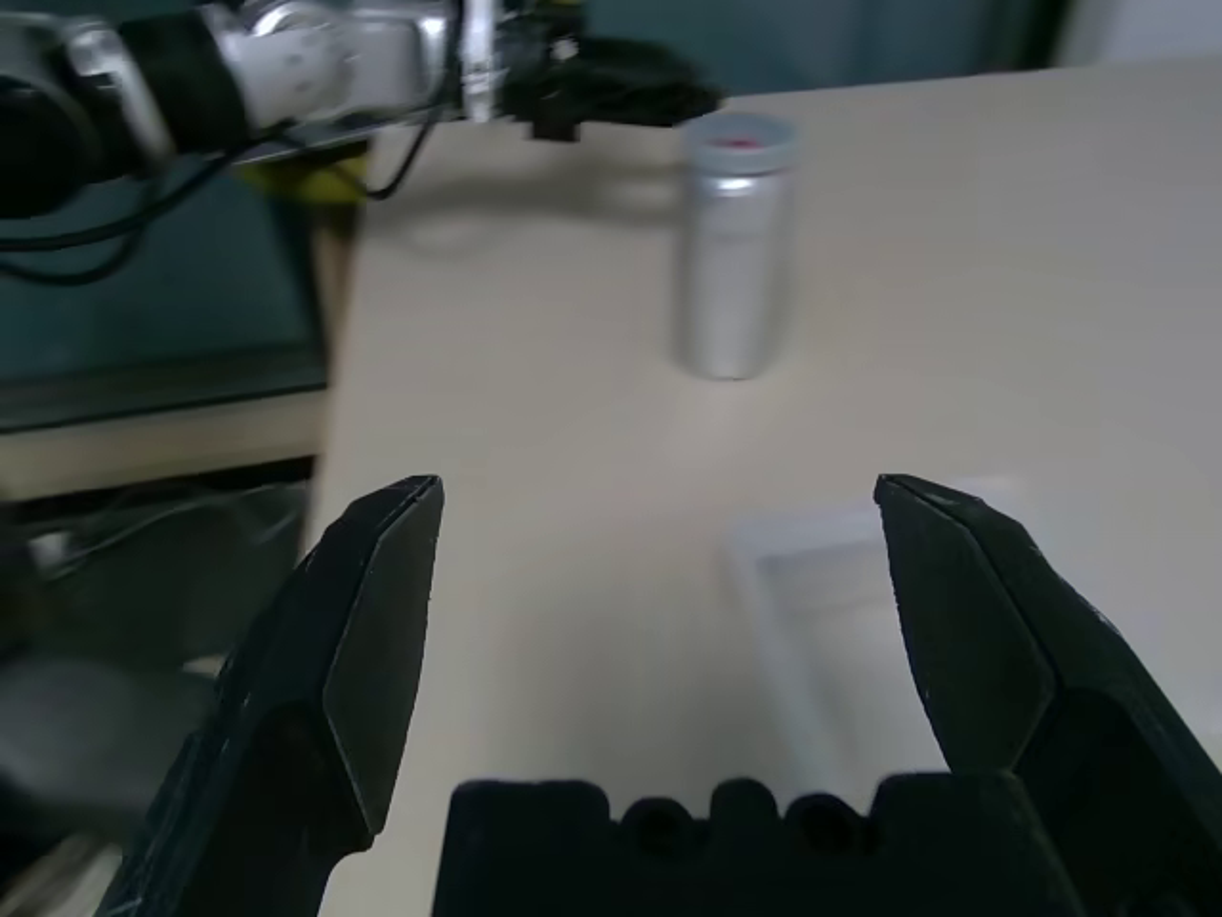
the cap seen at (728, 142) span ... 49 millimetres.
the cap seen at (728, 142) camera depth ... 319 millimetres.
the bottle seen at (736, 243) range from camera ... 342 millimetres.
